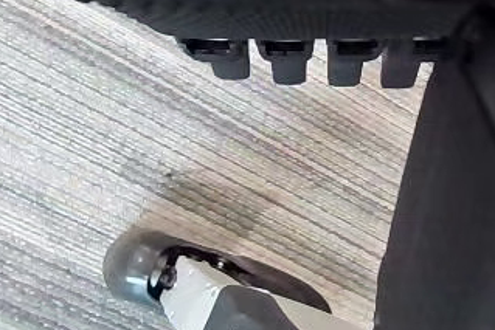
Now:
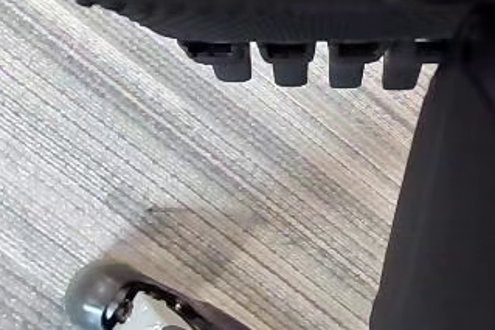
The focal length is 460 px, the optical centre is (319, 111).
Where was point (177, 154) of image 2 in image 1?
[184, 114]
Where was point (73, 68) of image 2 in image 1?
[54, 39]
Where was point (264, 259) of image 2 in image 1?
[292, 206]
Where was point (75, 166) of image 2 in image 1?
[80, 142]
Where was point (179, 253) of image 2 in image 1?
[206, 213]
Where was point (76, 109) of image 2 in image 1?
[68, 82]
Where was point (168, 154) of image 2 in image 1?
[174, 115]
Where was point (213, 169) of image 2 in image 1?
[223, 124]
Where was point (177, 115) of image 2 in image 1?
[175, 73]
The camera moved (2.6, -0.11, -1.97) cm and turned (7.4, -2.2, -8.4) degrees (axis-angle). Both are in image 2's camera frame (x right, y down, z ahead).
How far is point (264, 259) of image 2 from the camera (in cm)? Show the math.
In image 1: (292, 206)
Lens distortion: small
Without the rotation = (292, 206) rotated by (-7.4, 2.2, 8.4) degrees = (291, 266)
Parallax in x = 291 - 264 = 27 px
Pixels from centre = 291 - 319 = -28 px
Depth = (focal length * move right - pixels from centre * move ahead) / parallax = (460 * 2.6 - (-28) * (-1.97)) / 27 = (1196 - 55.16) / 27 = 1140.84 / 27 = 42.3 cm
